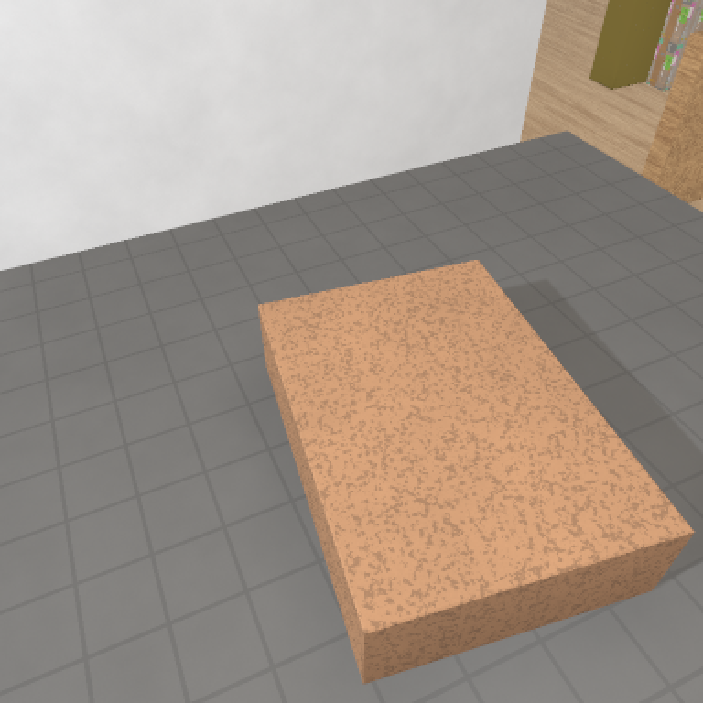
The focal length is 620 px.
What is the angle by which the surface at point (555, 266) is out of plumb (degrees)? About 90 deg.
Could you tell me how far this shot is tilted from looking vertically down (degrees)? About 46 deg.
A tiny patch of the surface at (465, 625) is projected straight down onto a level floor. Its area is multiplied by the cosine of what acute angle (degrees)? About 90 deg.
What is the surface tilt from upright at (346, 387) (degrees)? About 90 deg.
